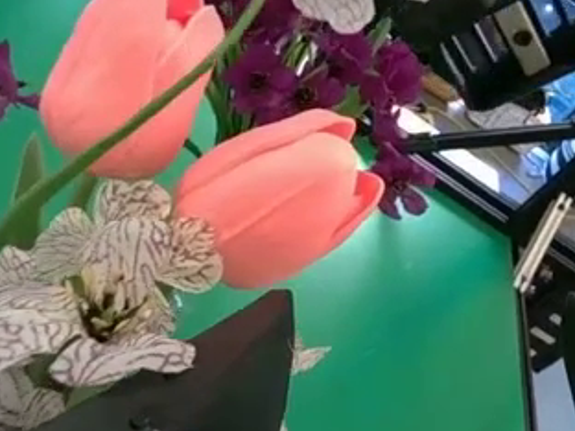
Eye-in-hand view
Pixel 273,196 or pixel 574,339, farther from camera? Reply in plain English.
Pixel 273,196 is deeper.

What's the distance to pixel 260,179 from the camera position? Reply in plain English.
It's 5.1 in away.

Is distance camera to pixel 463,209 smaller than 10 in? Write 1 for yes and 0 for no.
0

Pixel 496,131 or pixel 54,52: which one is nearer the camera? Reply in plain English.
That would be pixel 54,52.

